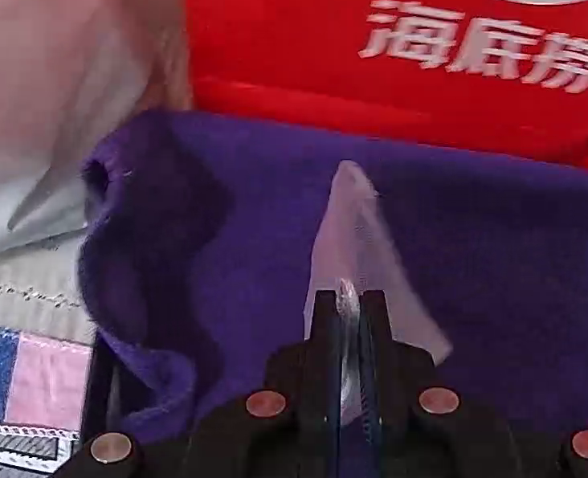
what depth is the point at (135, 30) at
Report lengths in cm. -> approx. 18.4 centimeters
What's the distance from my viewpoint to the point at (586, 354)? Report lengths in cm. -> approx. 19.4 centimeters
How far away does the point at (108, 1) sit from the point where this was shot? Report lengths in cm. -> approx. 16.2 centimeters
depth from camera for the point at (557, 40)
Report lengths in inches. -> approx. 6.0 inches
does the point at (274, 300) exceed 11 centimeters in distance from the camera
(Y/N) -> Y
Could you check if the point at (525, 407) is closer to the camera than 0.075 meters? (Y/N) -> N
